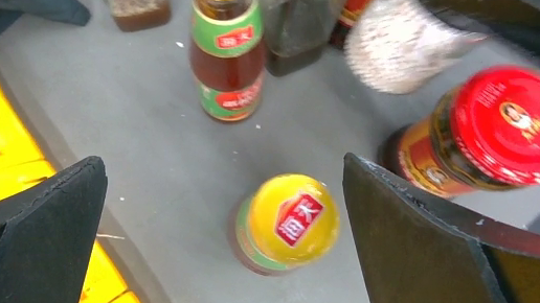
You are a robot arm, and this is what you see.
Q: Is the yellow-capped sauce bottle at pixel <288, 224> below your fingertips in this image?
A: Yes.
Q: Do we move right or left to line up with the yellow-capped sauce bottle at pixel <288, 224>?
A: The lateral correction needed for the yellow-capped sauce bottle at pixel <288, 224> is to the right.
